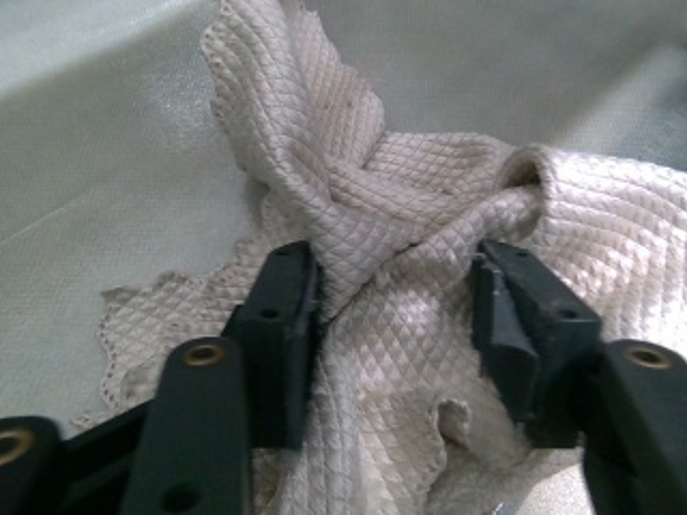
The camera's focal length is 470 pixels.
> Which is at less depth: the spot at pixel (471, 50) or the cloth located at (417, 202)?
cloth located at (417, 202)
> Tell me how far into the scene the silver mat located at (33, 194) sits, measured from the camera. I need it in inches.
4.9
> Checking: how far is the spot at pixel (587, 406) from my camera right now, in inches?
2.7
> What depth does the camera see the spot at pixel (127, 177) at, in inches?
5.0
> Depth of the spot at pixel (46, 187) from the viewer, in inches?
4.9
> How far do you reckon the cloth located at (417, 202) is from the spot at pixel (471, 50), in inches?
3.3
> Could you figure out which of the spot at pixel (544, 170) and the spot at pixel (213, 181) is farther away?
spot at pixel (213, 181)
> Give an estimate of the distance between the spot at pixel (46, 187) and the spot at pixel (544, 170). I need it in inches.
4.9
